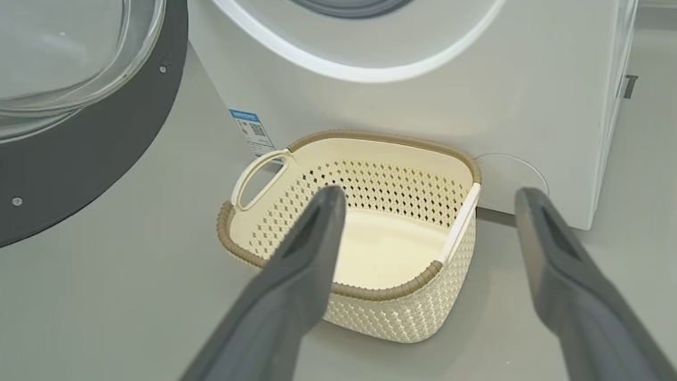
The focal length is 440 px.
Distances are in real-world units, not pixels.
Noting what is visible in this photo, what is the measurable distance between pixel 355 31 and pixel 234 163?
452 mm

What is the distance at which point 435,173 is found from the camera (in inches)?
21.53

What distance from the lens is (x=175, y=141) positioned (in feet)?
3.353

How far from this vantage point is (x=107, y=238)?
81.5 centimetres

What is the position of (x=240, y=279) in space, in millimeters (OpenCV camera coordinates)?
(-135, 125, 646)

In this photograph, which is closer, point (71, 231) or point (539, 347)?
point (539, 347)

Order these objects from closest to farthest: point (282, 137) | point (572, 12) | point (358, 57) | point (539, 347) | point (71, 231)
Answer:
point (572, 12)
point (539, 347)
point (358, 57)
point (282, 137)
point (71, 231)

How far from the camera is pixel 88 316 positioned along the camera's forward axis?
26.60 inches

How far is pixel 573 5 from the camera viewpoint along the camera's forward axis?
0.351m

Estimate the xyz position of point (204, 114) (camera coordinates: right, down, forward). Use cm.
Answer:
(-30.5, -17.7, 107.7)

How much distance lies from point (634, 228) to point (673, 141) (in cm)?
20.1

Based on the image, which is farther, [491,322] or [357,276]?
[357,276]

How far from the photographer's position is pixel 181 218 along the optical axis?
79.8 centimetres

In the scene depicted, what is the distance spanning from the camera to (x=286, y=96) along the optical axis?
2.068ft

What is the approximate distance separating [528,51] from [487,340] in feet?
1.024

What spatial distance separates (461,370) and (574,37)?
35.3 cm

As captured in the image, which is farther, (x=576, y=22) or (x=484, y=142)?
(x=484, y=142)

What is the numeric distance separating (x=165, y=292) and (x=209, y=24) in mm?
381

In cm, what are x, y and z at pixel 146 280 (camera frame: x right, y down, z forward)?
(-28.1, 13.5, 70.0)

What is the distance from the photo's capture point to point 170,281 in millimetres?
684

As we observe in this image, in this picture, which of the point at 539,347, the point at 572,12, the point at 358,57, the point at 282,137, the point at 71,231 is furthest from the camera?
the point at 71,231

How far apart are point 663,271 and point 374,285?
0.350m

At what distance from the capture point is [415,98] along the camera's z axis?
50.9cm
